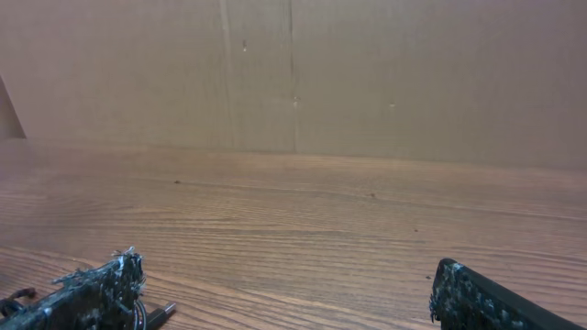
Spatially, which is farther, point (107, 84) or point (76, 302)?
point (107, 84)

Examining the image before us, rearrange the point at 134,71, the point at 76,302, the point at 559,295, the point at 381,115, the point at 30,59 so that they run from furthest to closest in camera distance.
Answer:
the point at 30,59 → the point at 134,71 → the point at 381,115 → the point at 559,295 → the point at 76,302

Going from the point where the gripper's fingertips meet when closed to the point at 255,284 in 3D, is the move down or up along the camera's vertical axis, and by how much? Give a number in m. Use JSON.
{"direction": "down", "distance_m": 0.098}

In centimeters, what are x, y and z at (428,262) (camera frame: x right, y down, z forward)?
(15.8, 11.4, 34.0)

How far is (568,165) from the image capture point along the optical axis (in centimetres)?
52.4

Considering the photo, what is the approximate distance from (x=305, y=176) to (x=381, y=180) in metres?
0.13

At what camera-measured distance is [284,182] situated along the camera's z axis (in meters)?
0.53

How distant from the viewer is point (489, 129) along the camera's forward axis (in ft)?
1.76

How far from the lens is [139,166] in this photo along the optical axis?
25.10 inches

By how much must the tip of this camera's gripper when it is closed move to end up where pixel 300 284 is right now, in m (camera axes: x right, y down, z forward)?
(0.010, 0.097, 0.228)

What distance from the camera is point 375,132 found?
59.1 cm

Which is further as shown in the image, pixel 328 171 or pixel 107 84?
pixel 107 84

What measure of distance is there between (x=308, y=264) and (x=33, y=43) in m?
0.86

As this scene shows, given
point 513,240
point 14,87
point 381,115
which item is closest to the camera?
point 513,240

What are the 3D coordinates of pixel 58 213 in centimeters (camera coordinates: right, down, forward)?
(-38.0, 8.1, 48.1)

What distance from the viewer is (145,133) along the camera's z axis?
74.2 centimetres

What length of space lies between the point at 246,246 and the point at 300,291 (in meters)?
0.10

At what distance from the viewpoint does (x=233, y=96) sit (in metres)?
0.64

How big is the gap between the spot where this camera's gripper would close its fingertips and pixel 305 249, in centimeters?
28.8

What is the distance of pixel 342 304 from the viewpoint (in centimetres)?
29.6

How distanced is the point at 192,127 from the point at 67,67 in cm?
35.4

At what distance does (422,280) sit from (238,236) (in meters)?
0.23

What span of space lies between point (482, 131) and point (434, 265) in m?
0.33

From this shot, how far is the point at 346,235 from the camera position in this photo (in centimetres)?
39.2

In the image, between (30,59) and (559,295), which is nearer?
(559,295)

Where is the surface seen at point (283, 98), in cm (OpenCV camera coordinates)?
(-1.5, -13.4, 61.4)

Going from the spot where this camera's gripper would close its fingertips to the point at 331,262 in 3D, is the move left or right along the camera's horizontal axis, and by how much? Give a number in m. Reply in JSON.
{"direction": "right", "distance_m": 0.047}
